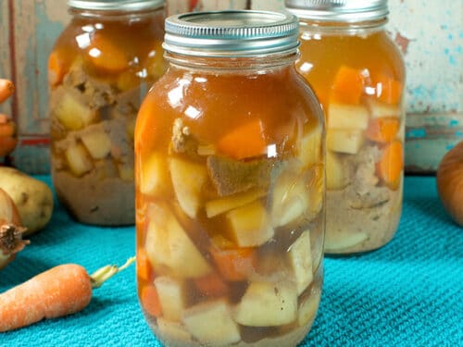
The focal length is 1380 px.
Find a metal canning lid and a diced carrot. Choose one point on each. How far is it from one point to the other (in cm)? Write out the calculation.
Metal canning lid: at (231, 33), depth ≈ 70.8 cm
Diced carrot: at (244, 141), depth ≈ 71.8 cm
Difference across the image ≈ 5.5 cm
Depth difference = 71.8 − 70.8 = 1.0 cm
Total distance = √(difference across the image² + depth difference²) = √(5.5² + 1.0²) = 5.6 cm
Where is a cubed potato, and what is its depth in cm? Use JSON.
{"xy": [172, 246], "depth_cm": 73.6}
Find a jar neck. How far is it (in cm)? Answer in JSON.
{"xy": [233, 62], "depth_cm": 72.0}
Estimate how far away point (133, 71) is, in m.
0.91
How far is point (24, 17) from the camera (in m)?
1.02
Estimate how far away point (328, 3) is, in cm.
85.1
